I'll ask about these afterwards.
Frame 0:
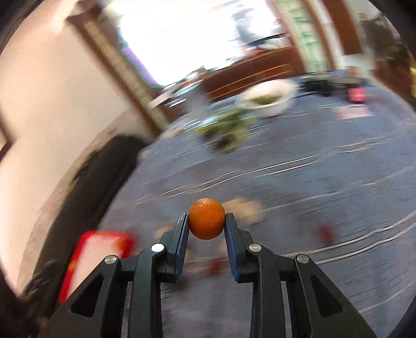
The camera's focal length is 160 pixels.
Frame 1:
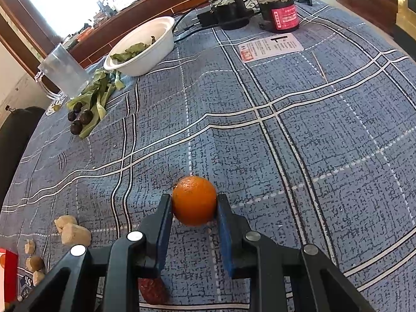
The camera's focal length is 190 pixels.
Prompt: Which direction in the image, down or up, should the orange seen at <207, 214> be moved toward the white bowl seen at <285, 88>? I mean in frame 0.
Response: up

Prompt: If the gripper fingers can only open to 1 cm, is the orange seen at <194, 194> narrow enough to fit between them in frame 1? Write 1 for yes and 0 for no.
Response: 0

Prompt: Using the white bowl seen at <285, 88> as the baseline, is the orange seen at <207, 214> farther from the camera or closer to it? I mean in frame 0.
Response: closer

